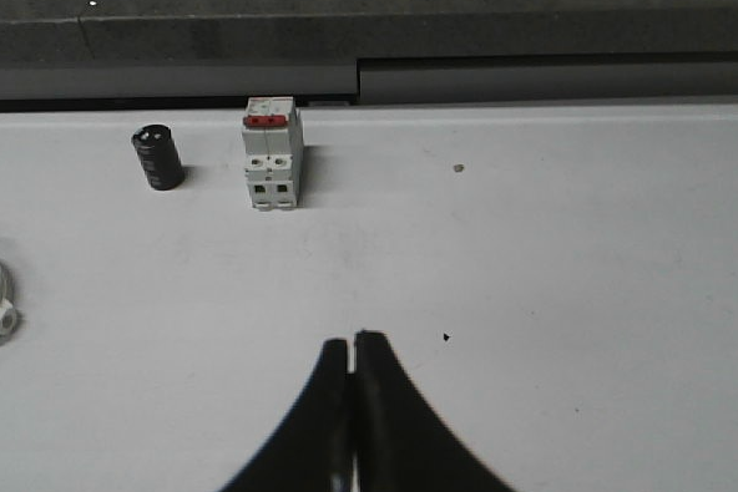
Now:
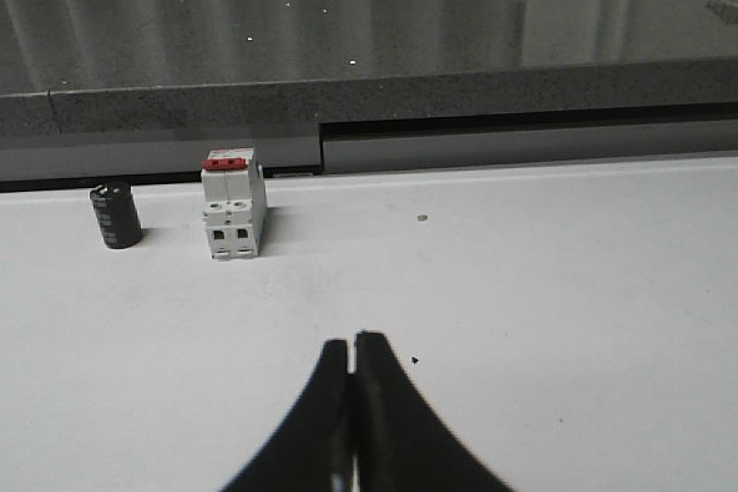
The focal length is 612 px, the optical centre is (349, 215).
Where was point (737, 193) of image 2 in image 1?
out of view
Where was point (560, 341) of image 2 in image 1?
[583, 325]
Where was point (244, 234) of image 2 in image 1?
[284, 189]
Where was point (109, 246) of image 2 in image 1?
[153, 187]
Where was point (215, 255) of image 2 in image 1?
[255, 205]
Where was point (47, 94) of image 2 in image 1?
[78, 20]
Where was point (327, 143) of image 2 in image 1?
[364, 73]
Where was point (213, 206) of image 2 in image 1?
[254, 162]
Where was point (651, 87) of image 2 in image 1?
[713, 33]
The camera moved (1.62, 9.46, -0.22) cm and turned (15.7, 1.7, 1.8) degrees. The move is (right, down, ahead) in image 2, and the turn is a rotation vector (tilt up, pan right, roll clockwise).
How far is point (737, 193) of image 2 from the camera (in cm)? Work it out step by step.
Same point in image 1: out of view, so can't triangulate
Depth ≈ 50.9 cm
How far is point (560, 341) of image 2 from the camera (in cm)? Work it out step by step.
Same point in image 1: (583, 325)
Lens distortion: small
Without the rotation = (583, 325) rotated by (-15.7, -1.7, -1.8) degrees = (589, 501)
Disparity in y = 501 − 341 = 160 px
Pixels from centre = 501 − 215 = 286 px
Depth = (focal length × move down − pixels from centre × move ahead) / disparity = (612 × 9.46 − 286 × (-0.22)) / 160 = (5789.52 − (-62.92)) / 160 = 5852.44 / 160 = 36.6 cm
